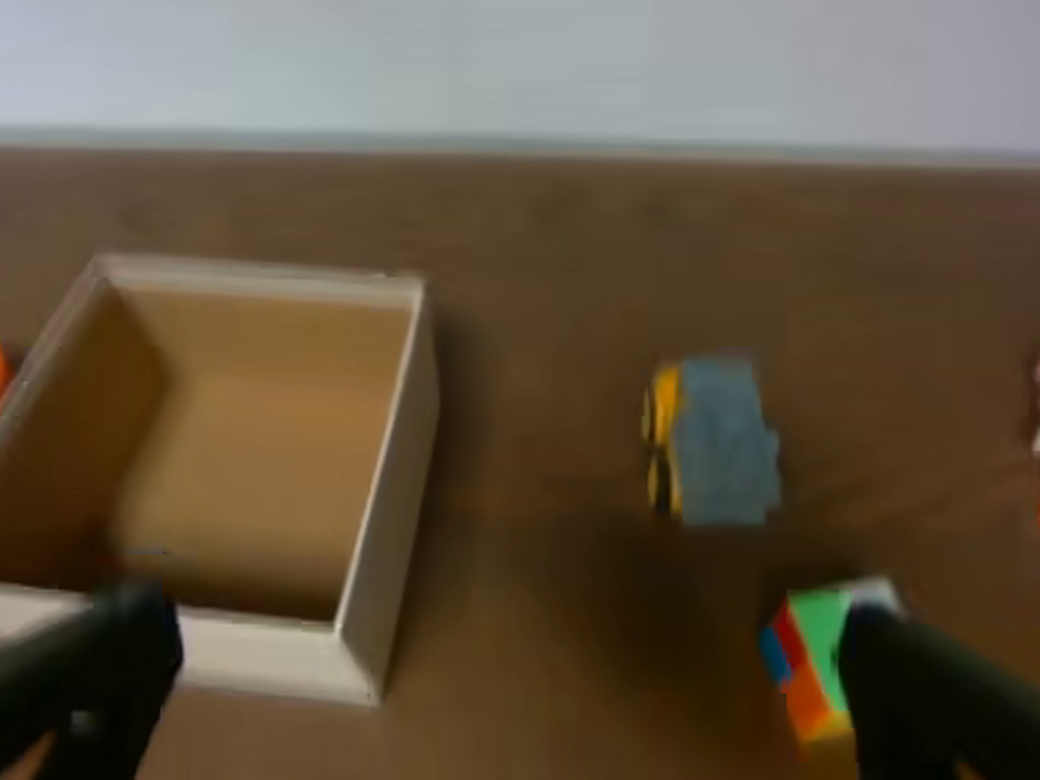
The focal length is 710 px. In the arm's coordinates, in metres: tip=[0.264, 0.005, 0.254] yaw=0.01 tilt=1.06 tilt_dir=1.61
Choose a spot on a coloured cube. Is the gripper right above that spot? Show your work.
Coloured cube: at (817, 655)
Where the gripper would land: below the picture
Offset right in the picture ~ 0.127 m
Offset up in the picture ~ 0.059 m
Picture right, in the arm's axes = (cos(yaw), sin(yaw)) = (cos(0.01), sin(0.01)) = (1.000, 0.010)
Picture up, in the arm's axes = (-sin(yaw), cos(yaw)) = (-0.010, 1.000)
Move = offset right * picture right + offset up * picture up = 0.127 * (1.000, 0.010) + 0.059 * (-0.010, 1.000) = (0.126, 0.060) m
New position = tip + move = (0.264, 0.005) + (0.126, 0.060) = (0.390, 0.065) m
Length of the move = sqrt(0.126**2 + 0.060**2) = 0.140 m
Lined up (within 0.02 m)? 0.140 >= 0.02, so no
